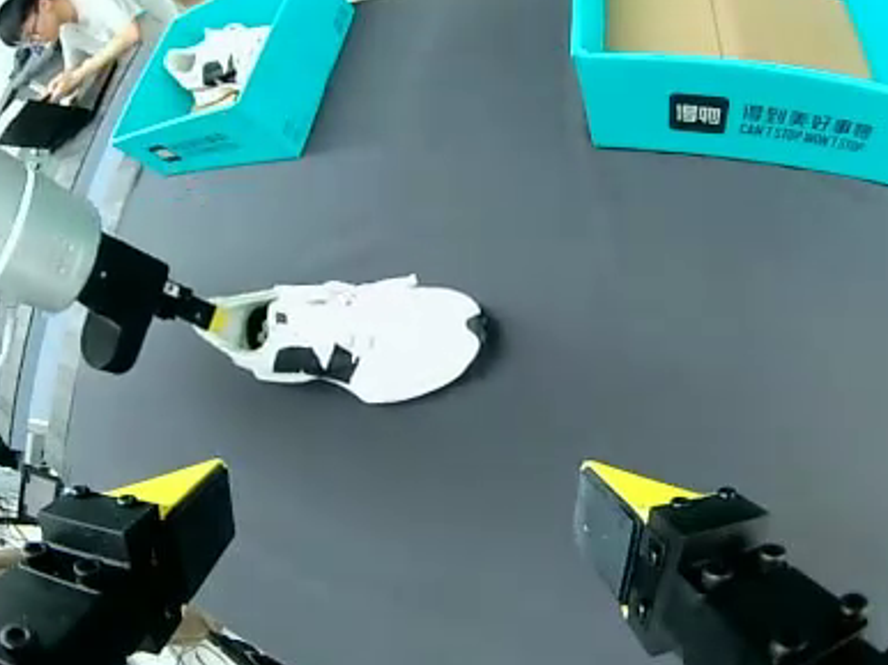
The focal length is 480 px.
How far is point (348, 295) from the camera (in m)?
0.485
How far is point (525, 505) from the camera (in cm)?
40.2
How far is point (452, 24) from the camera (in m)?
0.608
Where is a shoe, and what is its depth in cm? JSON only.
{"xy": [394, 339], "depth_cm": 45.4}
